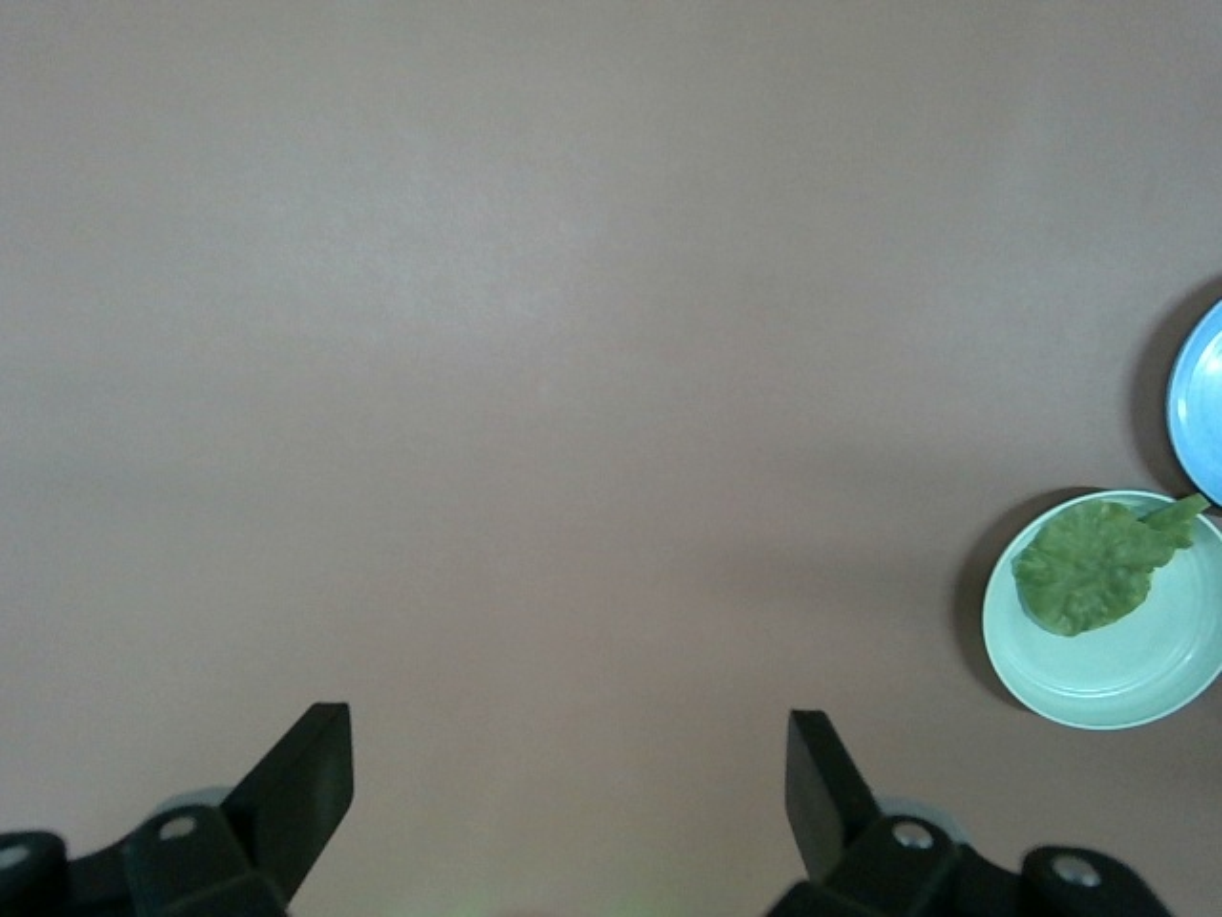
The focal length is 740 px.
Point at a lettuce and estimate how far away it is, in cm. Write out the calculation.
Pixel: (1093, 562)
Edge pixels: (1060, 510), (1151, 589)
Size in the image = √((1151 - 1060)² + (589 - 510)²) = 121 px
True size ≈ 9.9 cm
Distance from the camera = focal length · true size / size in the image = 740 · 9.9 / 121 = 60.5 cm
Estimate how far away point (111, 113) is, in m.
0.587
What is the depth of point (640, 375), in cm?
59.6
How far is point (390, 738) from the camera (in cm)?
66.4
